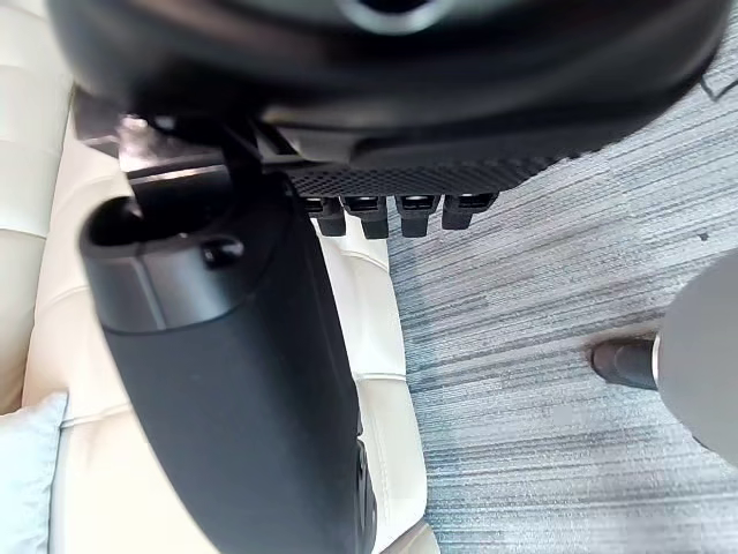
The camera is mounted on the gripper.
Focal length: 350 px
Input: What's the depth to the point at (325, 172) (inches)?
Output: 2.7
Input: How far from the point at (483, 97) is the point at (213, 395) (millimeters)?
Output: 60
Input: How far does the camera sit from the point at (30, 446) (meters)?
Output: 0.420
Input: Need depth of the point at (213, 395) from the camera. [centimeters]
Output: 5.7
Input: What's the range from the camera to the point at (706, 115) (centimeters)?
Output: 52.9
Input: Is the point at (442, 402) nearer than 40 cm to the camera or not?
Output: no
